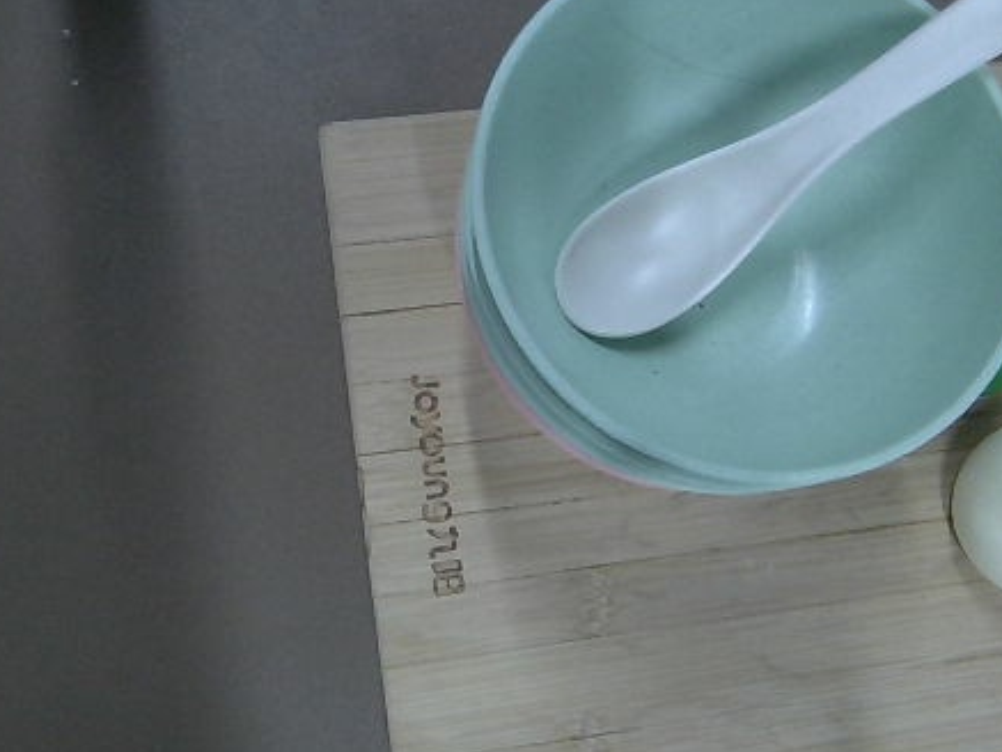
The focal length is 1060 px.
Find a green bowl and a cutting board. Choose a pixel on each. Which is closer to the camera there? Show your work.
Green bowl: at (872, 319), depth ≈ 28.4 cm
Cutting board: at (615, 659), depth ≈ 34.2 cm
Depths: 28.4 < 34.2
Closer: green bowl
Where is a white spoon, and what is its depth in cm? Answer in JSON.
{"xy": [668, 239], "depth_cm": 28.3}
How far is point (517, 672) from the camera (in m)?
0.338
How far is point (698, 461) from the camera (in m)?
0.234
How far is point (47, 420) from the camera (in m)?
0.337
